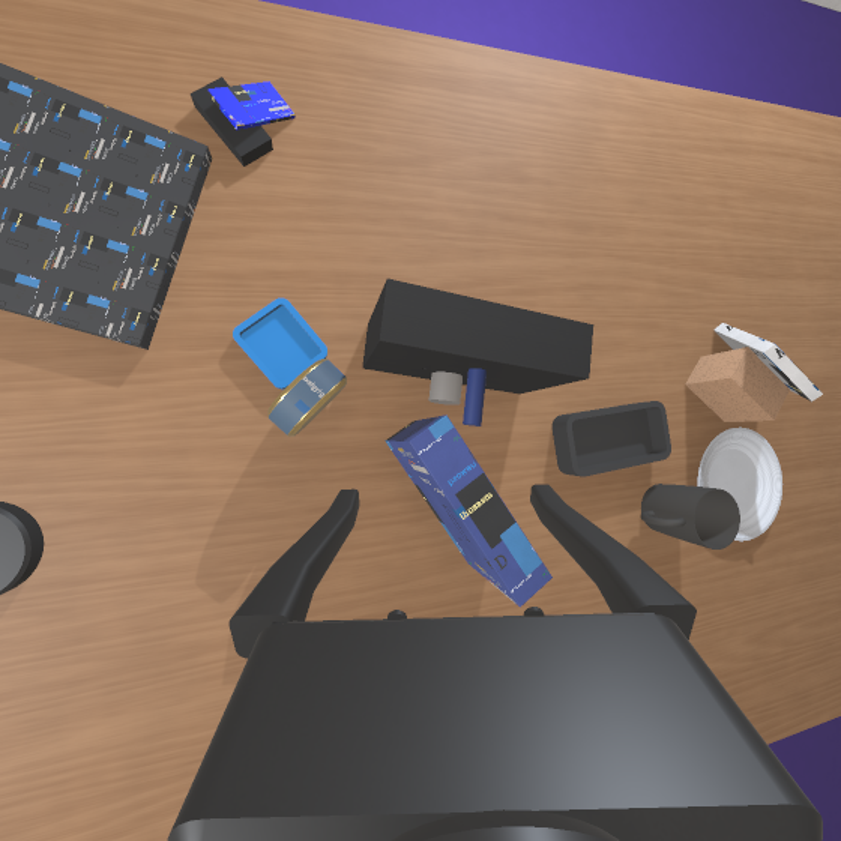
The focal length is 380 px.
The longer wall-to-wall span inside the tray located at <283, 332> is 68 mm.
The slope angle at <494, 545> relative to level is 0°.
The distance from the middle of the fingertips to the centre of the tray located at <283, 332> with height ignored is 162 mm.
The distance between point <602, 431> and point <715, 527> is 191 mm.
